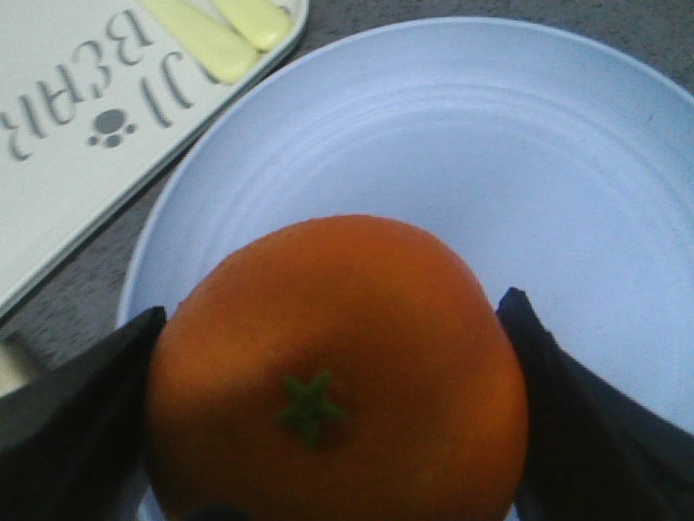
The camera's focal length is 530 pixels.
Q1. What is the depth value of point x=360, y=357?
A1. 79 millimetres

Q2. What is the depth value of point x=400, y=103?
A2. 222 millimetres

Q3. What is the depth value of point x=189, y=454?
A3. 81 millimetres

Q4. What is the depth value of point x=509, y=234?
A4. 205 millimetres

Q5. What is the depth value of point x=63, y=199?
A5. 221 millimetres

